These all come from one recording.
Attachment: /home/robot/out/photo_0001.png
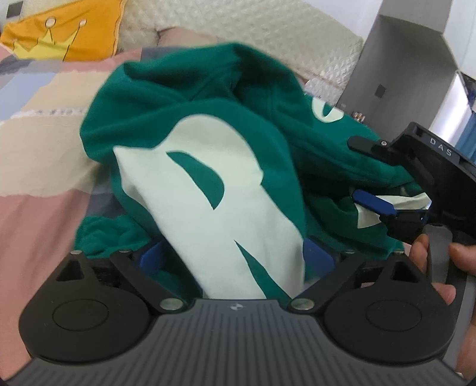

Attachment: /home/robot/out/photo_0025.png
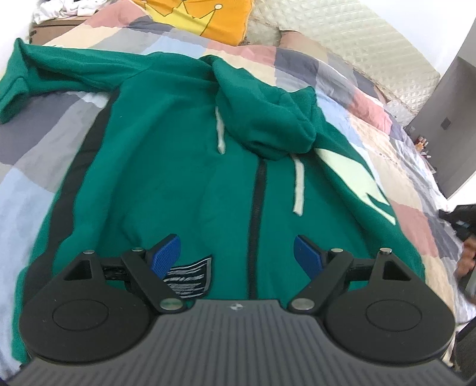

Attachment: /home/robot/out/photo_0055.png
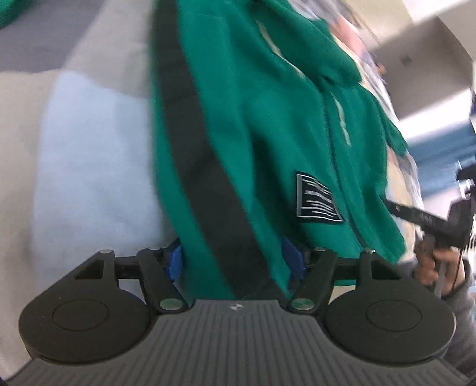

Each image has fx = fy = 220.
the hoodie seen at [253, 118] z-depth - 19.5 cm
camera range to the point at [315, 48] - 28.2 cm
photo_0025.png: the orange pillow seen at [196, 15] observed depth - 69.1 cm
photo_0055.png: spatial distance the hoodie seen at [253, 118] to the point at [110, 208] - 13.9 cm
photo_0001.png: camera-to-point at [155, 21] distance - 67.5 cm
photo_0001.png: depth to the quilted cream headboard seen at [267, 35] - 82.4 cm
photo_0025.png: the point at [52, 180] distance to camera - 20.0 cm
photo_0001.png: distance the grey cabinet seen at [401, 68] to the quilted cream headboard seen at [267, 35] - 99.9 cm
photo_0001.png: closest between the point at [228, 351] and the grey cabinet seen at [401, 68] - the point at [228, 351]
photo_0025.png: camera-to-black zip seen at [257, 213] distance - 25.7 cm
